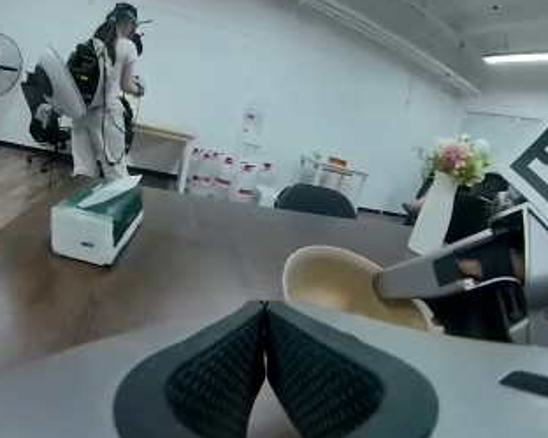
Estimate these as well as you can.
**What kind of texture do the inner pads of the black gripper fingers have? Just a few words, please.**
A grid of small raised bumps

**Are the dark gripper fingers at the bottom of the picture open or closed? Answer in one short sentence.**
The gripper is closed, with its two fingers touching.

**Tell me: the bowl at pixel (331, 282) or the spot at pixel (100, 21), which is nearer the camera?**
the bowl at pixel (331, 282)

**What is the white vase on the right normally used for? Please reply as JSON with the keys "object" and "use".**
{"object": "white vase", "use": "holding and displaying flowers"}

